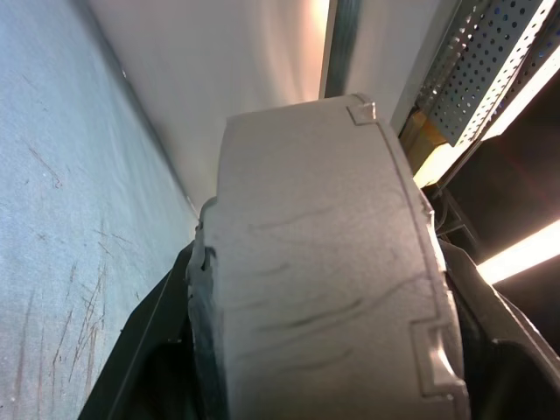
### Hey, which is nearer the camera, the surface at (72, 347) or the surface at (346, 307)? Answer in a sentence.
Depth-wise, of the surface at (72, 347) and the surface at (346, 307), the nearer is the surface at (346, 307).

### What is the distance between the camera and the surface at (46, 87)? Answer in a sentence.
Seen from the camera, the surface at (46, 87) lies at a depth of 246 mm.

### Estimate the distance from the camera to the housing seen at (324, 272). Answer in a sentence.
The depth of the housing seen at (324, 272) is 61 mm.

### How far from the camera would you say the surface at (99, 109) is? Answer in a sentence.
The distance between the lens and the surface at (99, 109) is 369 mm.

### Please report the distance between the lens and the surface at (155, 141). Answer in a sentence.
The surface at (155, 141) has a depth from the camera of 742 mm.

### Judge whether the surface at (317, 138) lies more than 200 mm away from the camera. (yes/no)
No

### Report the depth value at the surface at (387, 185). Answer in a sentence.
The camera is separated from the surface at (387, 185) by 66 mm.

